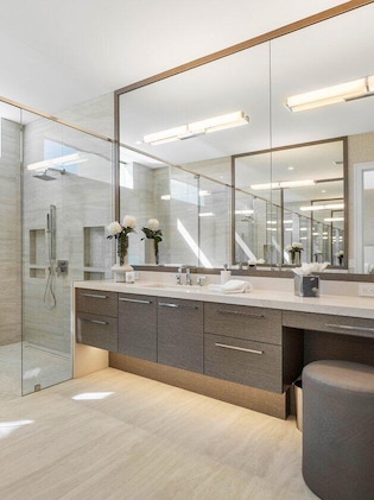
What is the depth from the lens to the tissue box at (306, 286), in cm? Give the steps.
Edges: (294, 286), (319, 286)
Physical size parallel to the image plane ≈ 16.1 cm
Size in the image = 319 − 294 = 25 px
Focal length ≈ 350 px
Distance = focal length × physical size ÷ size in the image = 350 × 16.1 ÷ 25 = 225.4 cm
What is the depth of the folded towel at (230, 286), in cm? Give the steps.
Edges: (208, 288), (252, 286)
Physical size parallel to the image plane ≈ 30.9 cm
Size in the image = √((252 − 208)² + (288 − 286)²) = 44 px
Distance = focal length × physical size ÷ size in the image = 350 × 30.9 ÷ 44 = 245.8 cm
